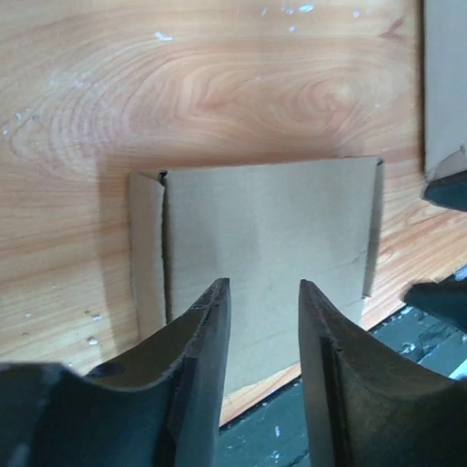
How far is it from the fingertips to the small brown cardboard box located at (267, 226)?
Options: 2.0 centimeters | 3.8 centimeters
3.8 centimeters

